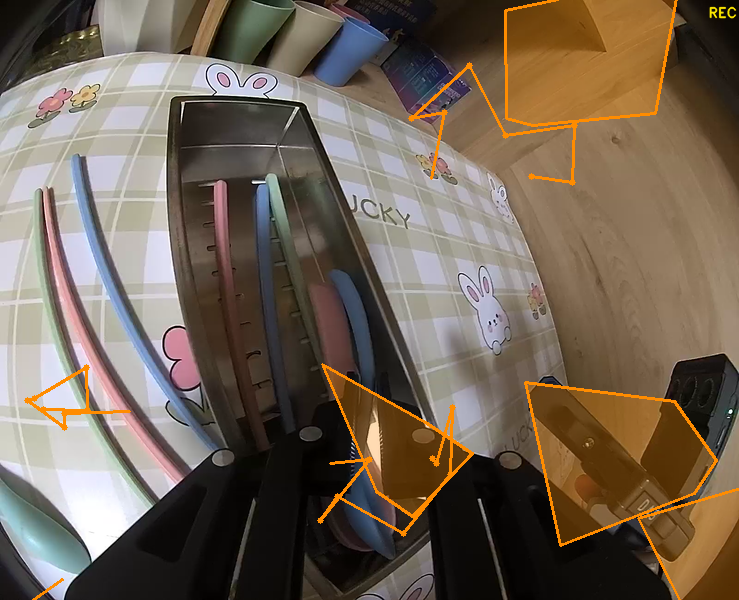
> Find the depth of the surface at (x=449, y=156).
roughly 0.377m
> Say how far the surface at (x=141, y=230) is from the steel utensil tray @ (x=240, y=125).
roughly 0.099m
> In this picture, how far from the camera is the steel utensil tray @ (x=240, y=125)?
roughly 0.154m
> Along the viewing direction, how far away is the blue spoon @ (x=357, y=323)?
roughly 0.142m
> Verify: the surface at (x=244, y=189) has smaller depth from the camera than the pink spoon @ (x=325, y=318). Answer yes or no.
no
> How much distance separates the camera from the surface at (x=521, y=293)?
roughly 0.357m
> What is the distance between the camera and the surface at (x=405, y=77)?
roughly 0.405m
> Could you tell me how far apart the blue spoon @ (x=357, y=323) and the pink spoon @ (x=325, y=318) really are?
roughly 0.016m
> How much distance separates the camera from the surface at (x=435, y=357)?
roughly 0.210m
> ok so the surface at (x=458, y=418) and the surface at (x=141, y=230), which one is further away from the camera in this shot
the surface at (x=458, y=418)
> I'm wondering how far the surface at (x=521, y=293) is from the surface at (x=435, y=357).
roughly 0.227m
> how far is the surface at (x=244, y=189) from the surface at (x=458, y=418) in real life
roughly 0.228m
